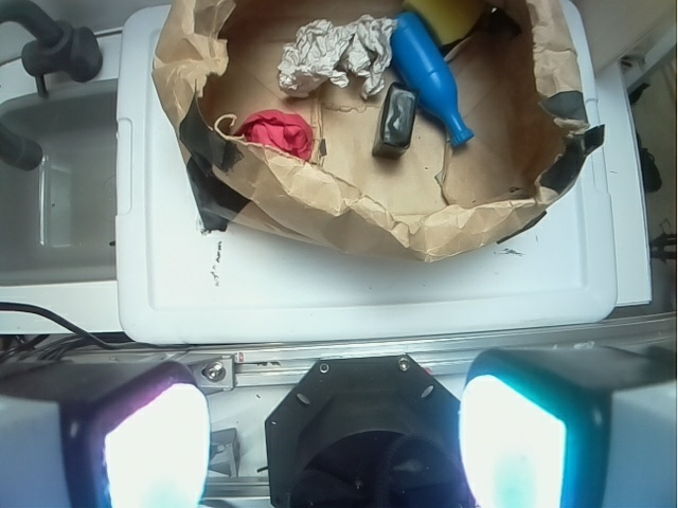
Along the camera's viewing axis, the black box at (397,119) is 9.8 inches out.
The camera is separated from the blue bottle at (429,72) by 10.3 inches.
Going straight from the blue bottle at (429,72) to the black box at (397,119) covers 2.1 inches.
